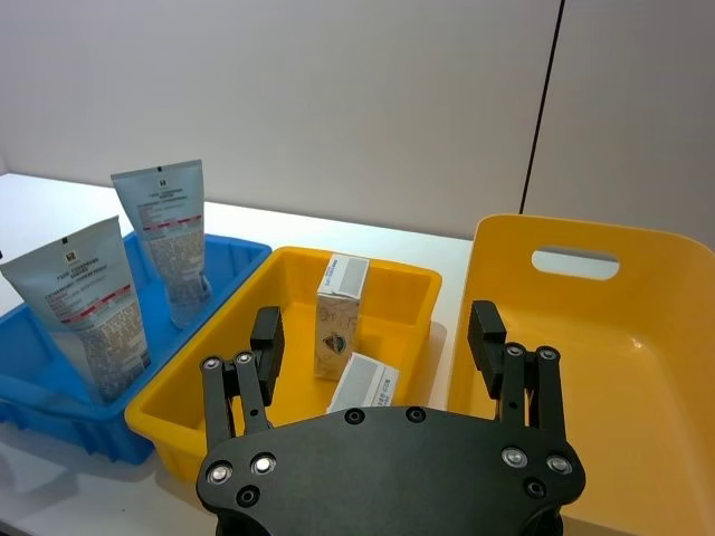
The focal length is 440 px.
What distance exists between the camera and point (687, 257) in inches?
15.07

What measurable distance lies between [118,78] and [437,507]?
0.714 metres

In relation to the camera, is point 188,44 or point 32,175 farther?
point 32,175

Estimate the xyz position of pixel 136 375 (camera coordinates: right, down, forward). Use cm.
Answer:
(-17.1, 8.4, 33.5)

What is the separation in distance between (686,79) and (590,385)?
0.307 metres

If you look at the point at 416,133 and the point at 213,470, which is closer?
the point at 213,470

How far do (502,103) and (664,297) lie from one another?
25.6 centimetres

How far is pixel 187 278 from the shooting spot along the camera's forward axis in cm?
40.0

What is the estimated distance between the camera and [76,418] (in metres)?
0.290

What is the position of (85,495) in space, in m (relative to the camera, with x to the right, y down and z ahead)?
(-0.195, 0.163, 0.310)

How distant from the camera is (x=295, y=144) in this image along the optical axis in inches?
23.31

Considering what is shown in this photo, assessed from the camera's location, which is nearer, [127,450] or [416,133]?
[127,450]

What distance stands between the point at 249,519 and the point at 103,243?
0.249 metres

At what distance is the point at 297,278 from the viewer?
460 millimetres

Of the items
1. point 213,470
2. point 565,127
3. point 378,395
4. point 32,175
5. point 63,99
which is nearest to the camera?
point 213,470

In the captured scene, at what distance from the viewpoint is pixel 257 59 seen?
0.544 m

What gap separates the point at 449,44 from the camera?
0.464 m

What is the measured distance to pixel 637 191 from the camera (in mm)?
485

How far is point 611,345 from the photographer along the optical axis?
1.418ft

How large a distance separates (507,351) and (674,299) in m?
0.337

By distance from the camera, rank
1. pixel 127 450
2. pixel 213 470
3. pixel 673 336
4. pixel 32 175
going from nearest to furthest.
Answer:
pixel 213 470, pixel 127 450, pixel 673 336, pixel 32 175

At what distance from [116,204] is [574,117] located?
0.659 metres

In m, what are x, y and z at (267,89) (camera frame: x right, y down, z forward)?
(-0.118, -0.227, 0.561)
